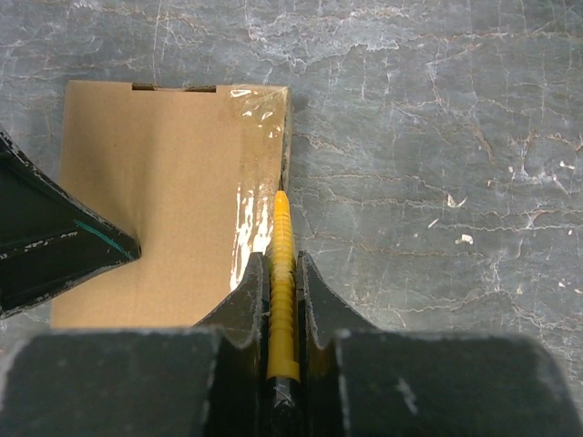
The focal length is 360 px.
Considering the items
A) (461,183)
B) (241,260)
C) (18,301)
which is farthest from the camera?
(461,183)

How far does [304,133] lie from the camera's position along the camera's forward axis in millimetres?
229

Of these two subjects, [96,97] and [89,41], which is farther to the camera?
[89,41]

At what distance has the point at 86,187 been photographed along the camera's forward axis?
208 mm

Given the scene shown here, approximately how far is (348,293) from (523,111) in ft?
0.52

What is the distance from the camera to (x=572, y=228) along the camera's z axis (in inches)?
8.62

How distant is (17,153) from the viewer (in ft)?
0.46

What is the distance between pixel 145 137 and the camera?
0.664ft

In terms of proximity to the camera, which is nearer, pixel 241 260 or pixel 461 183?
pixel 241 260

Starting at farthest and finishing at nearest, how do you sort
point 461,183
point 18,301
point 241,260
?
point 461,183, point 241,260, point 18,301

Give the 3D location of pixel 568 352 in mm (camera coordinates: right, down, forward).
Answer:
(173, 83, 219)

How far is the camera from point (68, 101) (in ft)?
0.68

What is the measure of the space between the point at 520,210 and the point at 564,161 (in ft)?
0.13

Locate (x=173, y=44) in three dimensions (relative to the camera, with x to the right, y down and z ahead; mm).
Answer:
(-77, -116, 234)

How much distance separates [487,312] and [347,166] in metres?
0.13

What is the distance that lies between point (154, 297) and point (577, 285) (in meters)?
0.26

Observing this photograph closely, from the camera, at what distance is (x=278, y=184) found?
194mm

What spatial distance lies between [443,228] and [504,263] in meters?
0.04

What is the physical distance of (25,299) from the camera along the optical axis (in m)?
0.15

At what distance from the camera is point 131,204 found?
204mm

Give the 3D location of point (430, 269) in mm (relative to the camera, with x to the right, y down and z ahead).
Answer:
(89, 32, 224)

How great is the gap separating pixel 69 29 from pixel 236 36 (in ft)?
0.38
